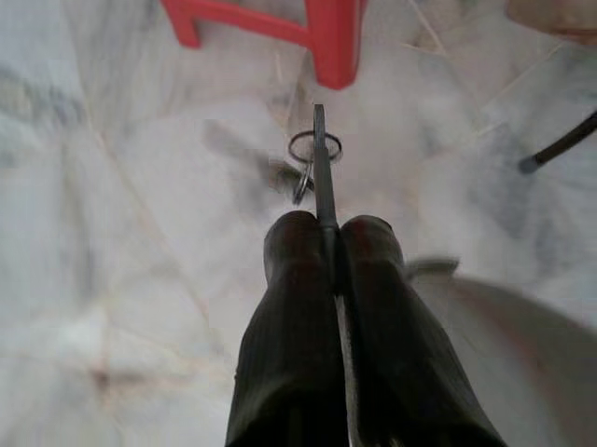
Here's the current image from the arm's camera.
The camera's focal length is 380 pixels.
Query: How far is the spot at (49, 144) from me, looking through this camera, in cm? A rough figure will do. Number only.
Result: 73
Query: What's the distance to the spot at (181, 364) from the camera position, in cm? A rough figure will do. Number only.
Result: 71
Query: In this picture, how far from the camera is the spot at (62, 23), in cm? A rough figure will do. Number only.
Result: 72
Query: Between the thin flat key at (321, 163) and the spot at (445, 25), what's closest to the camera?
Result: thin flat key at (321, 163)
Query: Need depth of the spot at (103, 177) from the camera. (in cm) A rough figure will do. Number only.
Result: 72
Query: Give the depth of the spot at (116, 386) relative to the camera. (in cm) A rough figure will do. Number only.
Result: 72
